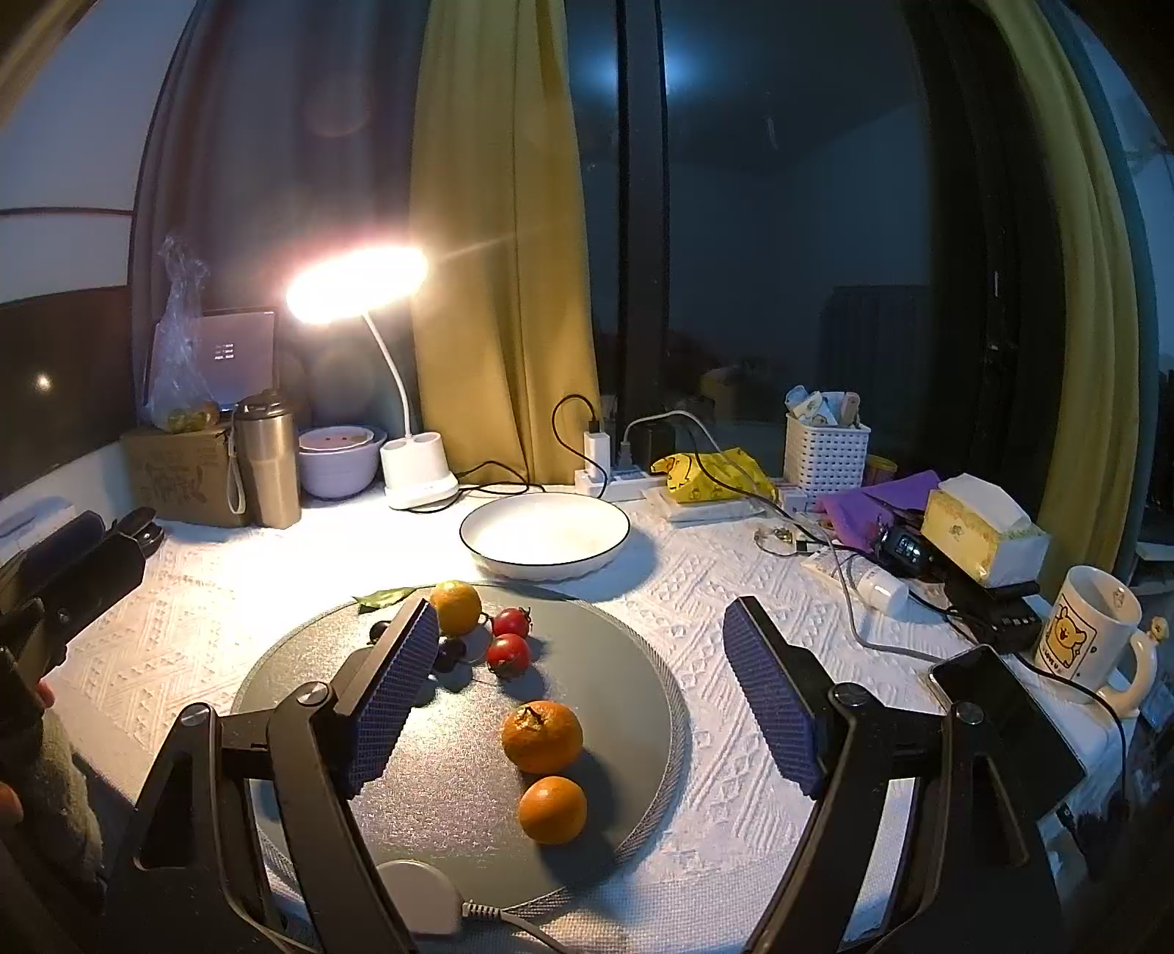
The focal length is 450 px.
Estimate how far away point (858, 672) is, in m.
0.268
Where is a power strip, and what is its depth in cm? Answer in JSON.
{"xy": [617, 481], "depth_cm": 60.1}
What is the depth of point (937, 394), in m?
0.799
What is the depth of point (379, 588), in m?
0.394
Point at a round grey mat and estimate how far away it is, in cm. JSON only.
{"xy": [470, 823], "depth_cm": 17.8}
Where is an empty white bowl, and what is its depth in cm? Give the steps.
Pixel: (545, 536)
Opposite edges: (459, 537), (627, 537)
Span in the image = 627 − 459 = 168 px
Physical span ≈ 17.4 cm
Depth = focal length × physical span ÷ span in the image = 450 × 17.4 ÷ 168 = 46.6 cm
